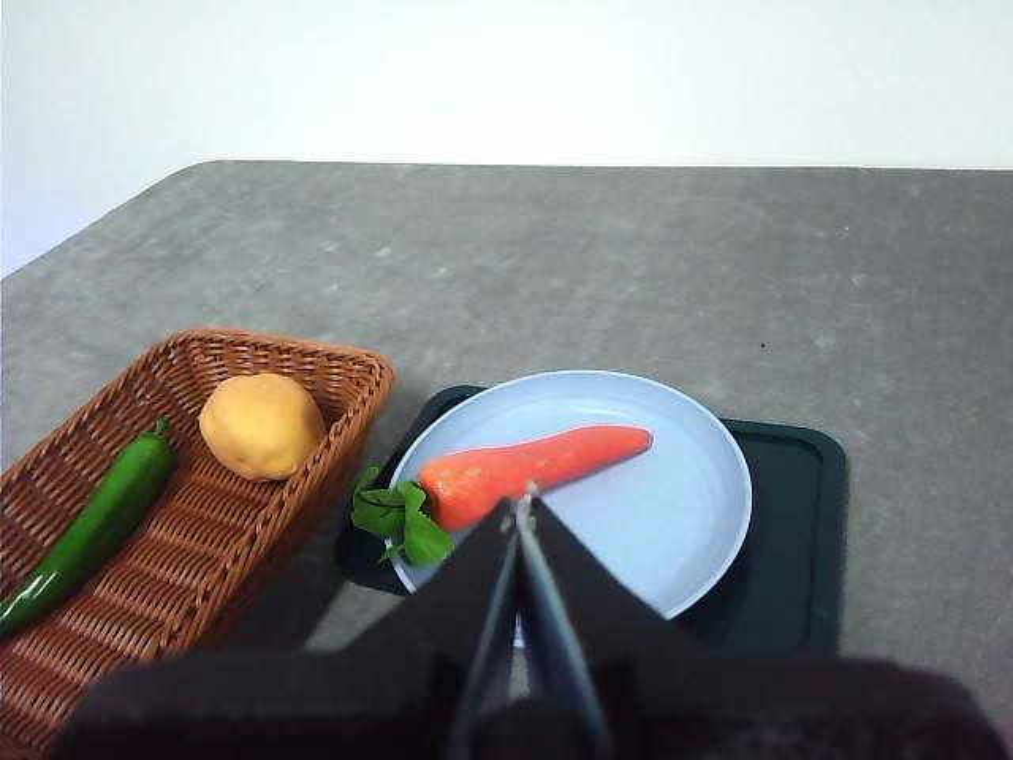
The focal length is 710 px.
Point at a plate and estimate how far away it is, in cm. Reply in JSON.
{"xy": [665, 513], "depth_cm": 39.4}
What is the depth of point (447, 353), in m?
0.556
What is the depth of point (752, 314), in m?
0.532
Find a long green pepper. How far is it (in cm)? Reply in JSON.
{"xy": [94, 528], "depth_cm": 41.4}
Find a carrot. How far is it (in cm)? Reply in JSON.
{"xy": [531, 466], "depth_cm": 40.0}
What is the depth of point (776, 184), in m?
0.679
